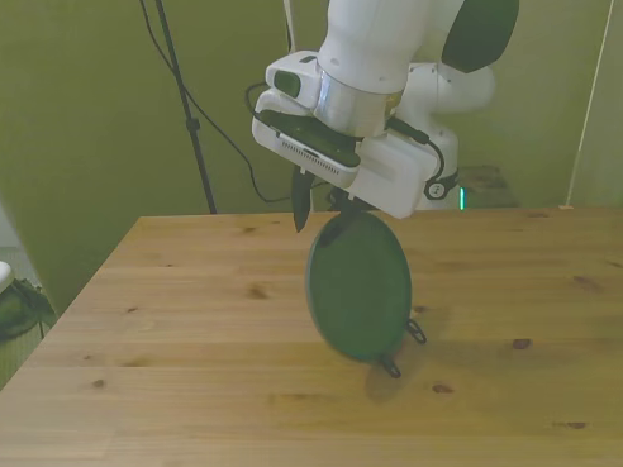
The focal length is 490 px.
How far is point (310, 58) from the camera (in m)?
0.494
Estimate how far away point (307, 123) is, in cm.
51.0
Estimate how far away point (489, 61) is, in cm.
49.2
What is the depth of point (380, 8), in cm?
39.0
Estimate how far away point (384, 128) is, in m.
0.480
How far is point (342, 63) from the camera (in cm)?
42.9
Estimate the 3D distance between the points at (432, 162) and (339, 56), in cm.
13.3
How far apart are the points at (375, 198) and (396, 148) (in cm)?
6.2
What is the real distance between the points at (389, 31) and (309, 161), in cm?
17.2
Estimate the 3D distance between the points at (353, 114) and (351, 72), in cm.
3.8
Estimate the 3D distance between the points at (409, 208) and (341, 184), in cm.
7.9
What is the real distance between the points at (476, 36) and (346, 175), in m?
0.183
